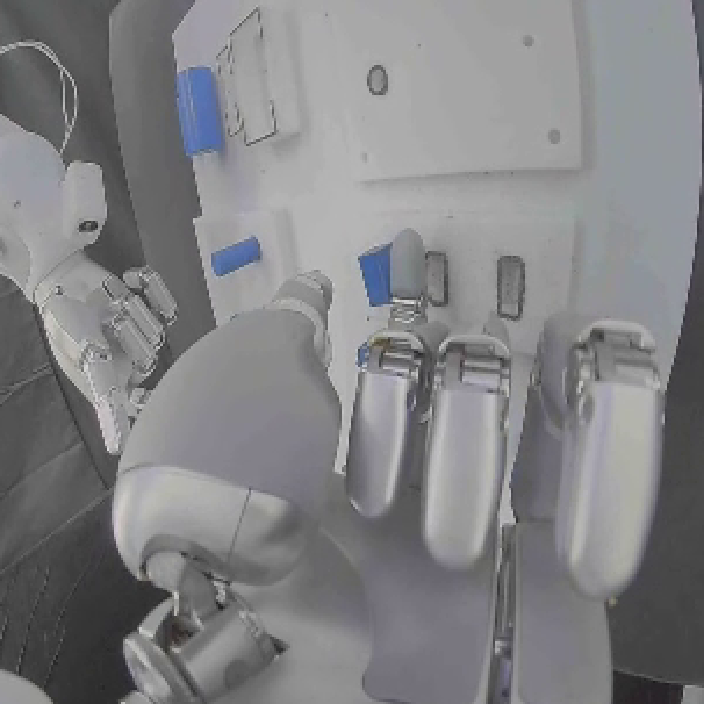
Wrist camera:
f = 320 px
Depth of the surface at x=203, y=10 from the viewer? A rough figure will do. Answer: 18 cm
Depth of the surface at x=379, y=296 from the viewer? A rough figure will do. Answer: 14 cm
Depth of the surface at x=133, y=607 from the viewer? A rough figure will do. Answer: 63 cm
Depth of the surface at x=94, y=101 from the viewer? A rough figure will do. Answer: 65 cm
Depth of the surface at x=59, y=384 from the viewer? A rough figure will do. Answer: 79 cm
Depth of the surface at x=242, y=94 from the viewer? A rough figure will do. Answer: 17 cm
